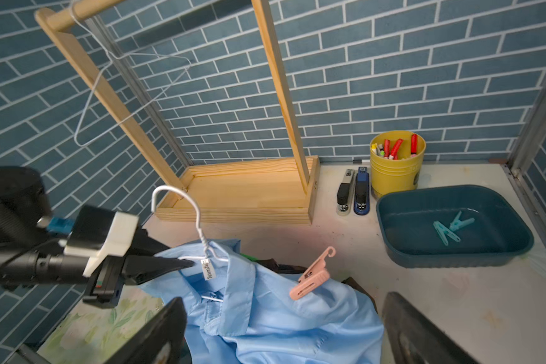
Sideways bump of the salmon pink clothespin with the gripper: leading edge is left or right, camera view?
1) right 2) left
1
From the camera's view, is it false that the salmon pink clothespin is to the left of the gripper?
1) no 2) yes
2
